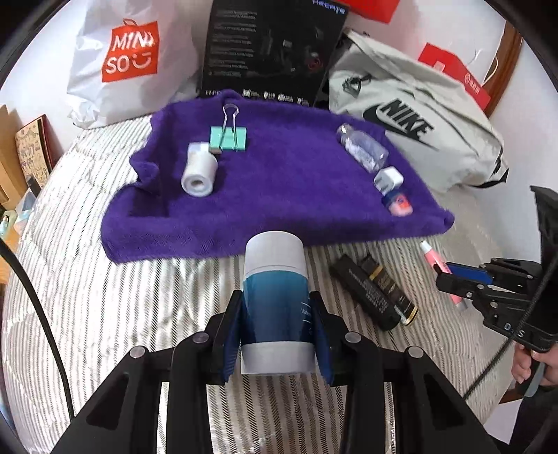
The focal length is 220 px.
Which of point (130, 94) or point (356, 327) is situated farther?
point (130, 94)

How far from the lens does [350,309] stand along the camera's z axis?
163 millimetres

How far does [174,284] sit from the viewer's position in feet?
0.47

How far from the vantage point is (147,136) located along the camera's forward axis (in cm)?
22.7

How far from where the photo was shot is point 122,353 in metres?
0.11

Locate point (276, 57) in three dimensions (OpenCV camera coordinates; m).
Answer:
(0.000, -0.298, 0.251)

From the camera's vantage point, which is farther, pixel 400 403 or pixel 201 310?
pixel 201 310

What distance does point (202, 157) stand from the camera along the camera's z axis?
17.5 cm

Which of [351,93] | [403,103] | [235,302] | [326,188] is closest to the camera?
[235,302]

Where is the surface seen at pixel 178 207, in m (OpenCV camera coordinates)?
(-0.086, -0.030, 0.173)

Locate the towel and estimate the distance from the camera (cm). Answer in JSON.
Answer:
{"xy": [279, 189], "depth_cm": 20.9}

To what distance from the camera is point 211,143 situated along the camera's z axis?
0.22 m

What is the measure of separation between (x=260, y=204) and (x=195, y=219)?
0.07 m

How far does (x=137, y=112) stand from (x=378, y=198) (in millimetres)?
373

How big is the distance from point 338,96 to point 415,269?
32.1 cm

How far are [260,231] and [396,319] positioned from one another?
0.445 ft

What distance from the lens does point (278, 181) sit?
21.5 cm

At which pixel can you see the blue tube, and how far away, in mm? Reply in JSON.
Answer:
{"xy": [276, 300], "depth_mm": 94}

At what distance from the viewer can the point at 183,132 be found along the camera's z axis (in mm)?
220
